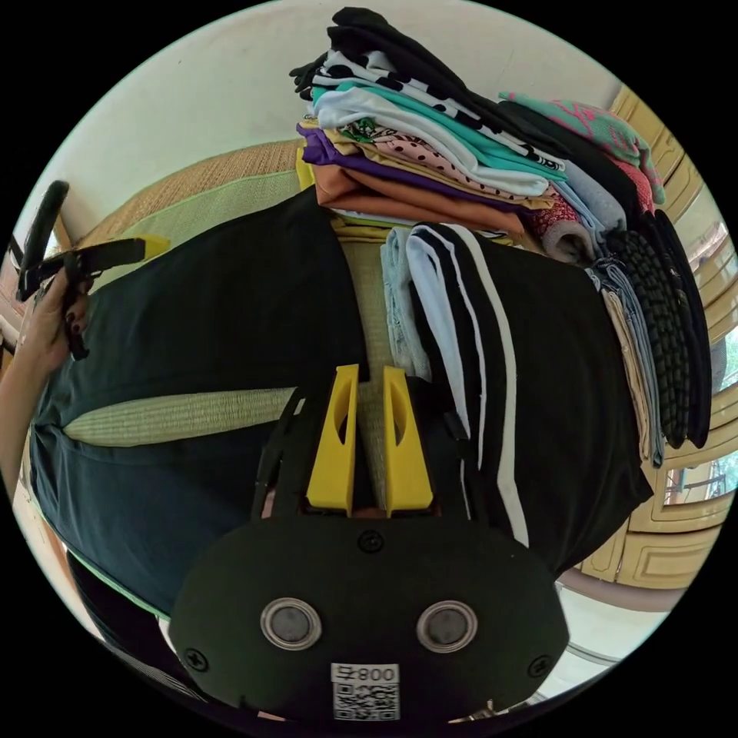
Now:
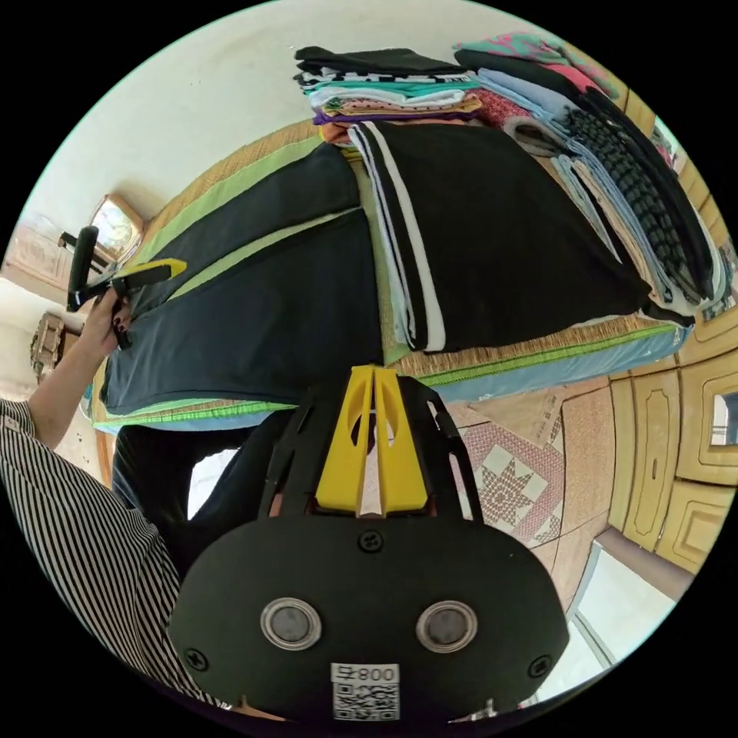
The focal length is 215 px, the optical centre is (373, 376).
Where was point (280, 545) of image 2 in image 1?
on the gripper
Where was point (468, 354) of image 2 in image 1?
hidden
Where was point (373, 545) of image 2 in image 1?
on the gripper
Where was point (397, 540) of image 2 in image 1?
on the gripper
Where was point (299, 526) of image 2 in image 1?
on the gripper
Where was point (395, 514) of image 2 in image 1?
on the gripper
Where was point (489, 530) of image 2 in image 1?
on the gripper
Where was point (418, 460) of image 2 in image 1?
on the gripper
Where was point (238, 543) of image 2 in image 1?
on the gripper
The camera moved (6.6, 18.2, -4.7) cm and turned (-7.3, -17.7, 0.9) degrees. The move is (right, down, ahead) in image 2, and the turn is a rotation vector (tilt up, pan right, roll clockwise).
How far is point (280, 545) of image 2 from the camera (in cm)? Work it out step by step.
Same point in image 1: it moves with the camera, so can't triangulate
Estimated depth ≈ 4.1 cm
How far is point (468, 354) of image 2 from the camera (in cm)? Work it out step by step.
Same point in image 1: hidden, so can't triangulate
Estimated depth ≈ 19.1 cm
